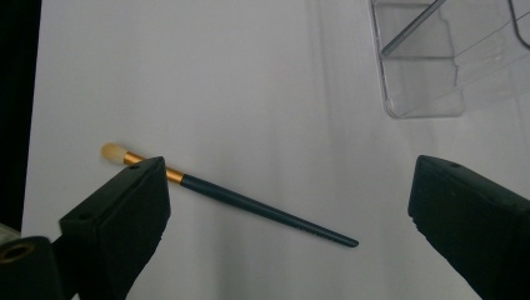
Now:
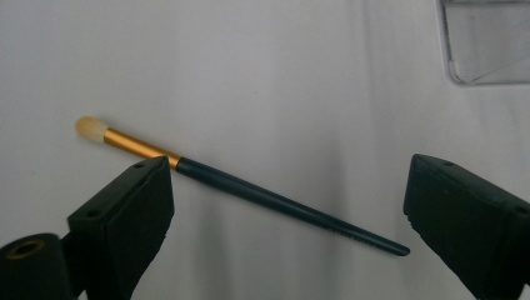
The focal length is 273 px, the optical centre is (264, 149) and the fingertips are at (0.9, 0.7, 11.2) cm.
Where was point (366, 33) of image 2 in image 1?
[325, 78]
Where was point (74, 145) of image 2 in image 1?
[99, 166]
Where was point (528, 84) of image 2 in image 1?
[443, 117]
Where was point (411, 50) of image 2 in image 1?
[359, 91]
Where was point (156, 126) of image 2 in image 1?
[166, 150]
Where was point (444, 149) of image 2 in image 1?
[386, 165]
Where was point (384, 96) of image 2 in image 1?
[339, 126]
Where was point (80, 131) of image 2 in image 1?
[105, 155]
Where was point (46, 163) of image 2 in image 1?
[76, 180]
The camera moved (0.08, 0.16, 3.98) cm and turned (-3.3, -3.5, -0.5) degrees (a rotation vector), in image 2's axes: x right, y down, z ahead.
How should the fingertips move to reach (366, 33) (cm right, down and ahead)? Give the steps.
Same point in image 1: (325, 78)
Lens distortion: small
Without the rotation = (325, 78) rotated by (3.3, 3.5, 0.5) degrees = (345, 60)
Parallax in y = 60 − 33 = 27 px
Pixels from centre = 60 − 149 = -89 px
Depth = (focal length × move down − pixels from centre × move ahead) / parallax = (273 × 0.16 − (-89) × 3.98) / 27 = (43.68 − (-354.22)) / 27 = 397.9 / 27 = 14.7 cm
Right of the camera = (x − centre x) × depth / focal length = (366 − 264) × 14.7 / 273 = 5.5 cm
Down from the camera = (y − centre y) × depth / focal length = (33 − 149) × 14.7 / 273 = -6.2 cm
Offset = (right, down, depth) − fingertips = (5.5, -6.2, 14.7) − (0.9, 0.7, 11.2) = (4.6, -6.9, 3.5) cm
Is that point where the fingertips would close? no
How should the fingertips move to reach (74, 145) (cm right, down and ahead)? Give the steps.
Same point in image 1: (99, 166)
Lens distortion: small
Without the rotation = (99, 166) rotated by (3.3, 3.5, 0.5) degrees = (121, 149)
Parallax in x = 121 − 74 = 47 px
Pixels from centre = 121 − 264 = -143 px
Depth = (focal length × move right − pixels from centre × move ahead) / parallax = (273 × 0.08 − (-143) × 3.98) / 47 = (21.84 − (-569.14)) / 47 = 590.98 / 47 = 12.6 cm
Right of the camera = (x − centre x) × depth / focal length = (74 − 264) × 12.6 / 273 = -8.8 cm
Down from the camera = (y − centre y) × depth / focal length = (145 − 149) × 12.6 / 273 = -0.2 cm
Offset = (right, down, depth) − fingertips = (-8.8, -0.2, 12.6) − (0.9, 0.7, 11.2) = (-9.7, -0.9, 1.4) cm
Is that point where the fingertips would close? no
